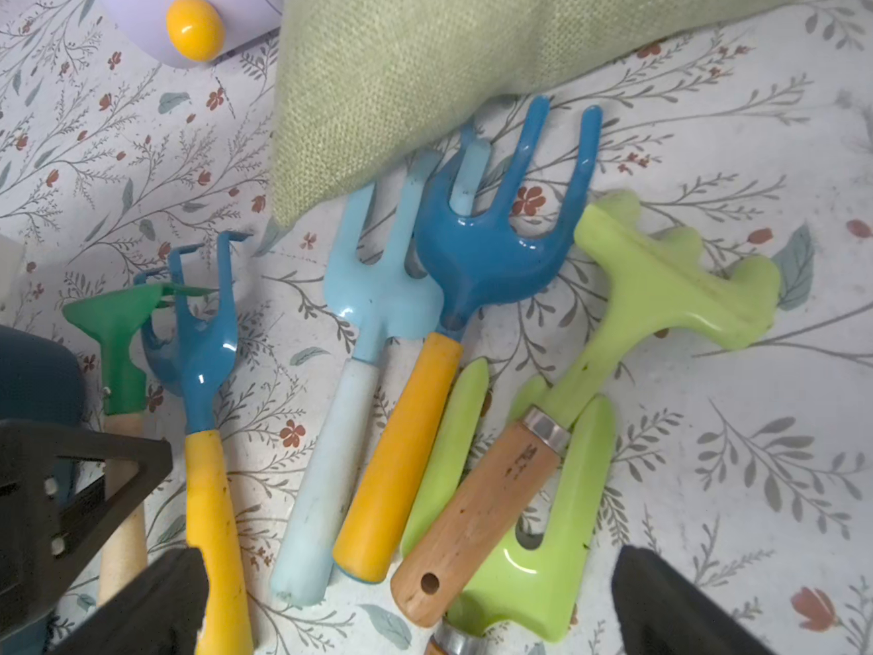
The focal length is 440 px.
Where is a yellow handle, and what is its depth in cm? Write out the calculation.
Pixel: (371, 532)
Opposite edges: (375, 447), (424, 467)
Size in the image = √((424 - 375)² + (467 - 447)²) = 53 px
Physical size ≈ 2.3 cm
Depth = focal length × physical size / size in the image = 440 × 2.3 / 53 = 19.1 cm
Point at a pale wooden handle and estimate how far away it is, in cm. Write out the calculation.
Pixel: (517, 465)
Opposite edges: (403, 612), (539, 437)
Size in the image = √((539 - 403)² + (612 - 437)²) = 222 px
Physical size ≈ 7.9 cm
Depth = focal length × physical size / size in the image = 440 × 7.9 / 222 = 15.7 cm
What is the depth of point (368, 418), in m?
0.218
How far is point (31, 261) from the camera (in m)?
0.360
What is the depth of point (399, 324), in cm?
22.1
